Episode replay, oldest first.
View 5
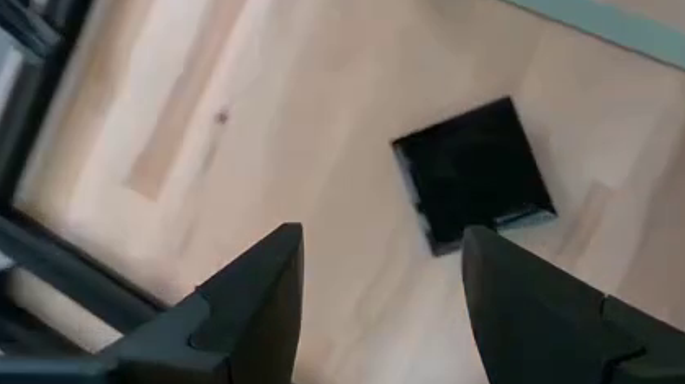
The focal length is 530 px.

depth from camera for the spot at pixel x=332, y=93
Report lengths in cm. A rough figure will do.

29

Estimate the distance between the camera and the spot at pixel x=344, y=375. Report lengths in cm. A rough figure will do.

30

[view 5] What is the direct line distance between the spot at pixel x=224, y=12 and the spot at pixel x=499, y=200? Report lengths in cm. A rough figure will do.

19

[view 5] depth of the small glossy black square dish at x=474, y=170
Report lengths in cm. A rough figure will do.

26

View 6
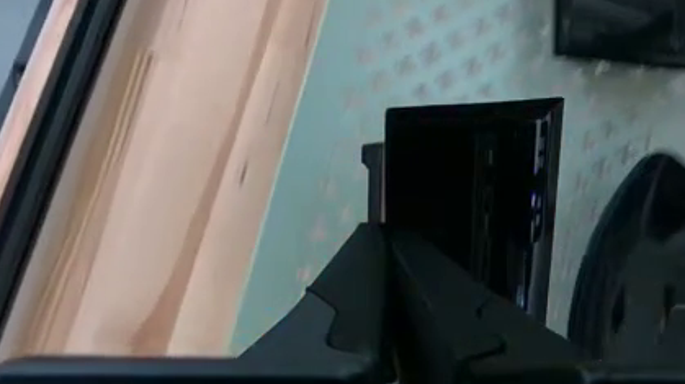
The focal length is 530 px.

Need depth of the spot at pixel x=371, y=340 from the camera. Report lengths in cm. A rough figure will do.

6

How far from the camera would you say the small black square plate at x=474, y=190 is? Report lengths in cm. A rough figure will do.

12

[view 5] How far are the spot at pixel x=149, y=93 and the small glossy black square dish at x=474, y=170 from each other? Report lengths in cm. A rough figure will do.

20

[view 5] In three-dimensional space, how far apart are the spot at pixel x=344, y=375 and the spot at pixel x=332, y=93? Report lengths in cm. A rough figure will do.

16

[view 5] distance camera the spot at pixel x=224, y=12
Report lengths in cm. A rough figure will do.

30

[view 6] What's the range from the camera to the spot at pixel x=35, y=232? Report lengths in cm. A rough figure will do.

32

